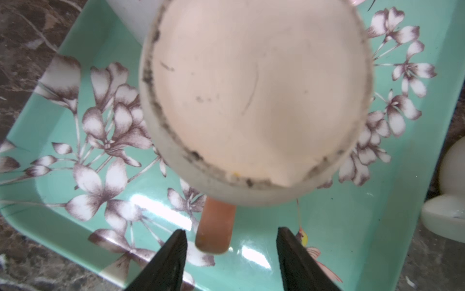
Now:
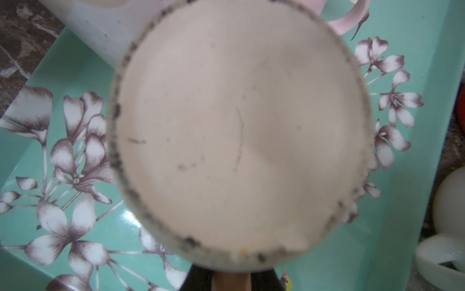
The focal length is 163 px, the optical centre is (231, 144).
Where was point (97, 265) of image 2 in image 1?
[131, 221]
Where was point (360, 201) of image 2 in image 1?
[371, 165]
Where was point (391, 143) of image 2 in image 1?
[403, 112]
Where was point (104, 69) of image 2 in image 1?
[127, 40]
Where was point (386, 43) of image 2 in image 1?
[403, 13]
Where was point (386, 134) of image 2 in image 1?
[399, 103]
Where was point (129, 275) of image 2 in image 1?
[160, 230]
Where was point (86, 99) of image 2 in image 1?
[112, 69]
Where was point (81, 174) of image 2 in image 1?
[112, 140]
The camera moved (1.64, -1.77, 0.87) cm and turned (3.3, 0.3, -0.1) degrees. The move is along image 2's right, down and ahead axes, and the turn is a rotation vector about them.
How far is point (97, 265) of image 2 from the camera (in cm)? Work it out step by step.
Match in image 1: (131, 221)
Lens distortion: small, but non-square pixels can throw off triangulation
Depth ≈ 12.0 cm
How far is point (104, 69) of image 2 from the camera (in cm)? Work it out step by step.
Match in image 1: (127, 40)
Lens distortion: small, but non-square pixels can throw off triangulation
Depth ≈ 14.1 cm
